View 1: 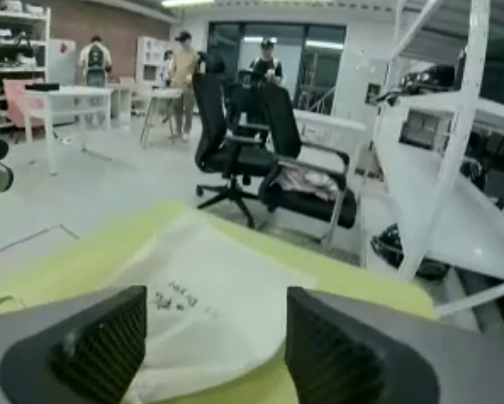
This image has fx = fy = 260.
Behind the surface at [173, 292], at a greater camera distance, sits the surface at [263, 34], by 436 cm.
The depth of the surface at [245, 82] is 280 cm.
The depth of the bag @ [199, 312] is 33 cm.
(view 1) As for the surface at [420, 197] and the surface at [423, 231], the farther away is the surface at [420, 197].
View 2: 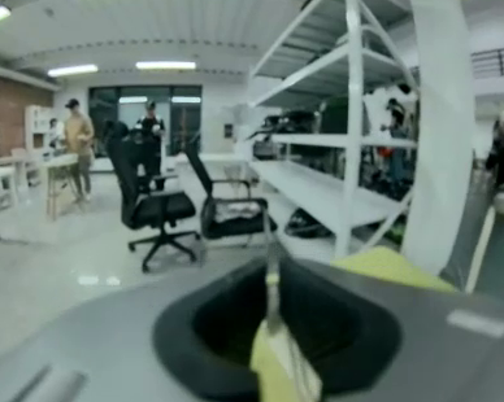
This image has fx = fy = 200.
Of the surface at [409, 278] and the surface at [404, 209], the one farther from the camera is the surface at [404, 209].
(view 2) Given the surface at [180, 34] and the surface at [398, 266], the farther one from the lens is the surface at [180, 34].
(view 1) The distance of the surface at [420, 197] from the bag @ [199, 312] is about 111 cm.
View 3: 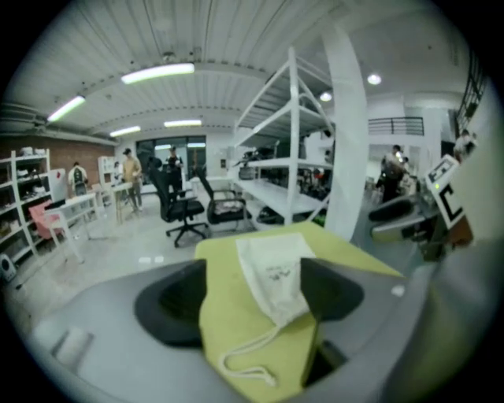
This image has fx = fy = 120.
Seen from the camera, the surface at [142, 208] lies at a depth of 265 cm.
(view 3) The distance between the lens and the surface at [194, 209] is 140 cm.
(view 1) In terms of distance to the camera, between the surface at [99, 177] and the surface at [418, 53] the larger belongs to the surface at [99, 177].
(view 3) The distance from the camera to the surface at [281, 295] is 24 cm.
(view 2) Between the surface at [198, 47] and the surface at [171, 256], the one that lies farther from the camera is the surface at [198, 47].
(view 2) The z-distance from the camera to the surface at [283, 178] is 181 cm.
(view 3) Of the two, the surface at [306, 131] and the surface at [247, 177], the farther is the surface at [247, 177].
